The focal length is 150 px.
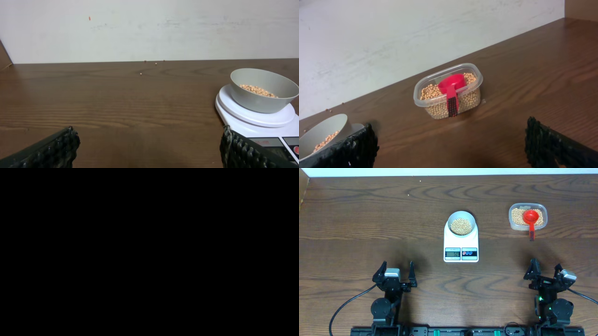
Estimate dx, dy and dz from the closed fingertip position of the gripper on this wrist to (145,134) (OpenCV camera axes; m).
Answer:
(-0.010, 0.066, 0.206)

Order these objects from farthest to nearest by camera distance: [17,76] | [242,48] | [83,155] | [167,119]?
[242,48] > [17,76] > [167,119] > [83,155]

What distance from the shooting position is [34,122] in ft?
1.085

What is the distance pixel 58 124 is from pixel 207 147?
308mm

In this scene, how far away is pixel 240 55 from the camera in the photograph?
0.614 meters

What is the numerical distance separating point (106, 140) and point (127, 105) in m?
0.106

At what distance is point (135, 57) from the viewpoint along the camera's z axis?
61.1 centimetres

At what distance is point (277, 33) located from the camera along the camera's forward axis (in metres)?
0.570

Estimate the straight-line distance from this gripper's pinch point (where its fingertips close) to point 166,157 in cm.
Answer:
19.0

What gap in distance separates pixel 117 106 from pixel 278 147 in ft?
1.067

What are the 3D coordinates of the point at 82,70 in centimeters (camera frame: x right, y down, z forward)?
(-24.9, -5.0, 55.0)

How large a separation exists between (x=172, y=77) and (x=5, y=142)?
0.427 metres

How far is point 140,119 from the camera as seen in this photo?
0.336m

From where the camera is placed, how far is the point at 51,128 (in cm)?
31.7

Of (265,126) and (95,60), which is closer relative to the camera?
(265,126)

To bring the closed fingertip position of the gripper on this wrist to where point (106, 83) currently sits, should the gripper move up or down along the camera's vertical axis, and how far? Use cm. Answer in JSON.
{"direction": "up", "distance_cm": 3.7}

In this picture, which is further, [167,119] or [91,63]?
[91,63]

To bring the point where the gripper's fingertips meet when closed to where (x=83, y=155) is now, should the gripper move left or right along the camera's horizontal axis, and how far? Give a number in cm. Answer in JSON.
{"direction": "left", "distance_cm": 11.6}

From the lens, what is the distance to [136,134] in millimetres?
302

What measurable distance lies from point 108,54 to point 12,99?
1.071 ft

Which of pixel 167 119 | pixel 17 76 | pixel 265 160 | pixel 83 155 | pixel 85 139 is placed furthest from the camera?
pixel 17 76

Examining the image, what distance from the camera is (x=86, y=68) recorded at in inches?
22.24

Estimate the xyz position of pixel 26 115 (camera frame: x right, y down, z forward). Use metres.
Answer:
(-0.292, 0.073, 0.350)

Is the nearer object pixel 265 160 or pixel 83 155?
pixel 265 160

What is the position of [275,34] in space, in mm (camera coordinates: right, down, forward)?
(476, -190, 572)

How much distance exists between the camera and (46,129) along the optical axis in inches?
12.39

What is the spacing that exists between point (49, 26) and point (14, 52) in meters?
0.196
